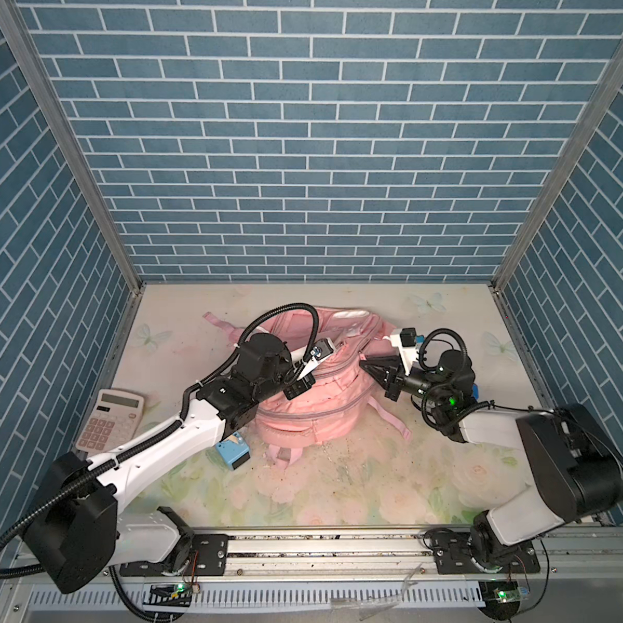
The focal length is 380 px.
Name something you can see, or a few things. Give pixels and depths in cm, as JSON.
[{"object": "white pink calculator", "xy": [113, 418], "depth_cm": 91.8}, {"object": "blue pencil sharpener with crank", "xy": [234, 450], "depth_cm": 82.6}]
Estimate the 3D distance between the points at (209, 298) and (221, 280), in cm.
10.7
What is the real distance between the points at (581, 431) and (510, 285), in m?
0.830
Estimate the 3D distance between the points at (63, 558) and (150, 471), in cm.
11.6
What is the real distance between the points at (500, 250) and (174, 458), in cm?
111.3
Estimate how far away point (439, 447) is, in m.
0.899
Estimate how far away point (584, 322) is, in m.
0.906
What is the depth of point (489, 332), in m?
1.118
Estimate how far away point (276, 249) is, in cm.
117.4
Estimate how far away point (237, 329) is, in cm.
108.6
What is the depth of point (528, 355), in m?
1.130
